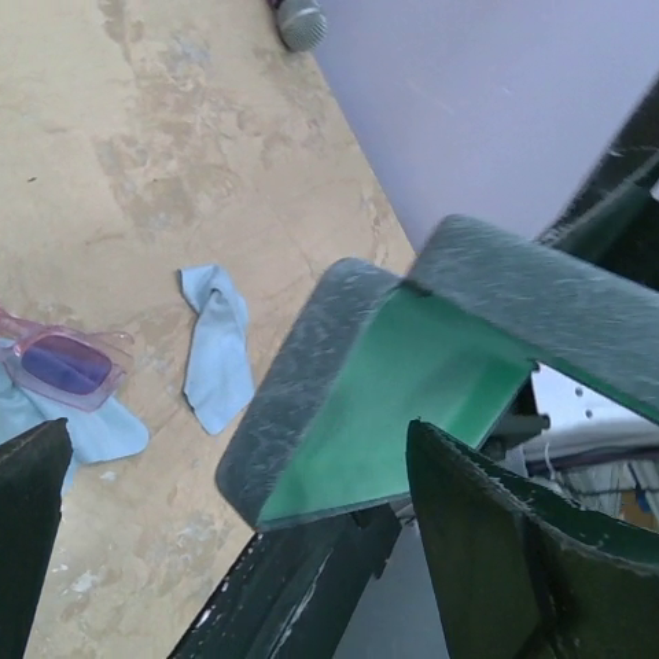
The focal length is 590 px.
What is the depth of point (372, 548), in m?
0.512
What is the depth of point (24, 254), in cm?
35.5
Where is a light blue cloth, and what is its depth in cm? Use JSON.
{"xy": [221, 385], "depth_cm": 44.1}
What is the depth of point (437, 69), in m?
0.658
